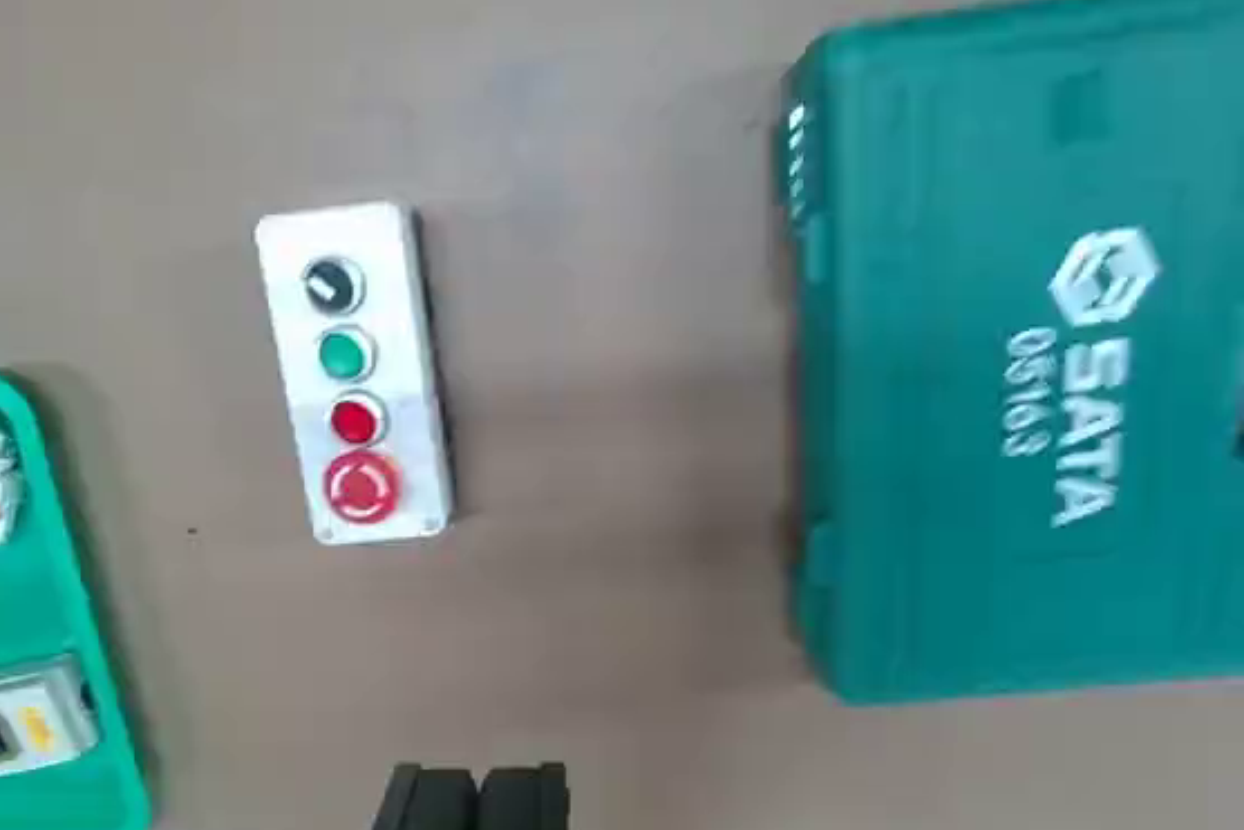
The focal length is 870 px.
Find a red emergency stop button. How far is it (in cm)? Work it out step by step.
Position in the image: (354, 488)
Edges: (323, 487), (401, 487)
Apparent size = 401 - 323 = 78 px
Actual size ≈ 4.0 cm
Distance = focal length · actual size / apparent size = 870 · 4.0 / 78 = 44.6 cm
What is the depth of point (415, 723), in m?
0.584
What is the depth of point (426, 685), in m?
0.574
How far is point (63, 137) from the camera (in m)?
0.468
